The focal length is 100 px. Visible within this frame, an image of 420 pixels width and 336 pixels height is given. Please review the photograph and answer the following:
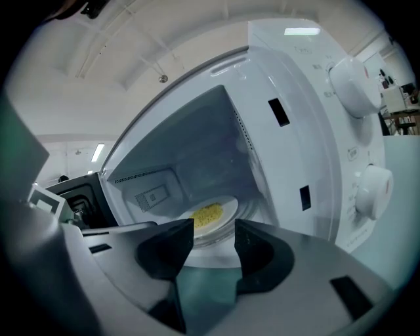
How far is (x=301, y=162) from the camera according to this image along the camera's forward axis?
0.214 feet

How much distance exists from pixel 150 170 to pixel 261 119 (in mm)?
319

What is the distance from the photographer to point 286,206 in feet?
0.246

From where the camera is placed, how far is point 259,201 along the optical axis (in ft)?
0.605

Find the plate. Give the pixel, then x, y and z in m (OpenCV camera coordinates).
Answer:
(227, 209), at (0.033, 0.084, 0.193)

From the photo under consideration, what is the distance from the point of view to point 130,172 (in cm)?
21.1

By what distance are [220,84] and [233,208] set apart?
196 mm

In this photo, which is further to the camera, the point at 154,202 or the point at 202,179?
the point at 202,179

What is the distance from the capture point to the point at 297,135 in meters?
0.063

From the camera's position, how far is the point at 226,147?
1.131 ft

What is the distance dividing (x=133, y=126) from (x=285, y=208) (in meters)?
0.202

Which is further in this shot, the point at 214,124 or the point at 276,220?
the point at 214,124

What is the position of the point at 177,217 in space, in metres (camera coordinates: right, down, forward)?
(-0.113, 0.158, 0.297)

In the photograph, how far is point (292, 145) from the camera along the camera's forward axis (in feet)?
0.216

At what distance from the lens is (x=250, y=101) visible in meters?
0.070

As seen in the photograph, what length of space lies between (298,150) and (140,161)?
9.67 inches

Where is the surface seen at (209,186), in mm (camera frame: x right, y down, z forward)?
(-6, 72, 396)

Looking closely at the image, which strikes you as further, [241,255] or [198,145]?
[198,145]
